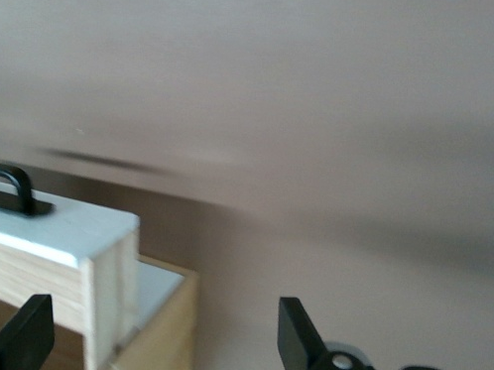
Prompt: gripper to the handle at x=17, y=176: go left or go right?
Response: left

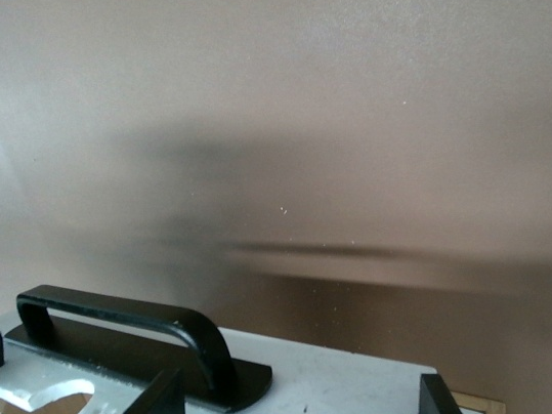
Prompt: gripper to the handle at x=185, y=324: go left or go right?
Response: left

